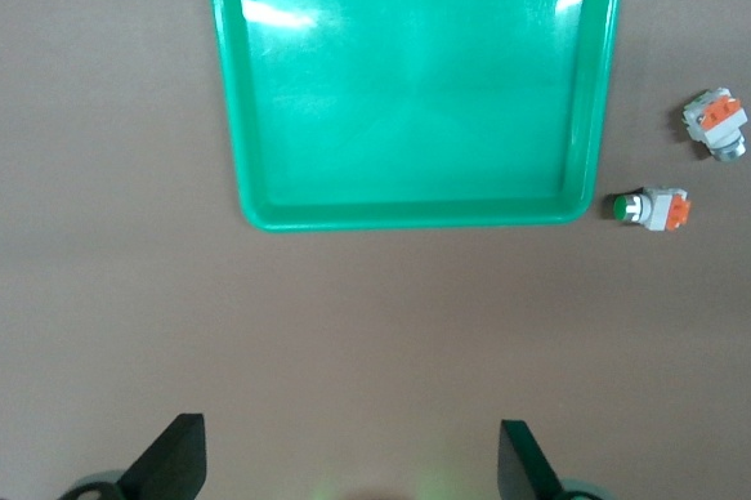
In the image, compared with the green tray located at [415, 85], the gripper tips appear lower.
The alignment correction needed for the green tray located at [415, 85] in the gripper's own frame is 0.038 m to the right and 0.195 m up.
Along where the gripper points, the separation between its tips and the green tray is 0.310 m.
